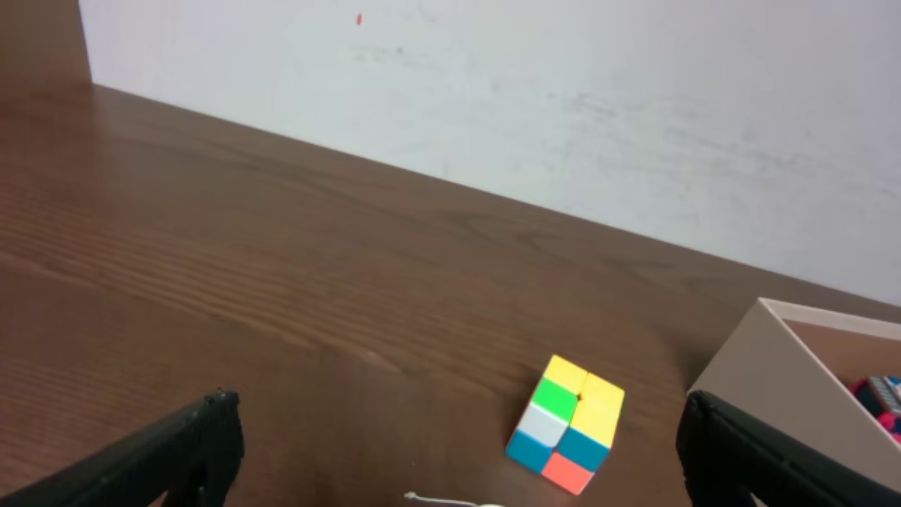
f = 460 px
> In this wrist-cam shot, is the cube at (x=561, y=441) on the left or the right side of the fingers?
Right
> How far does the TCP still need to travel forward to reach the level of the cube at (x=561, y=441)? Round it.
Roughly 12 cm
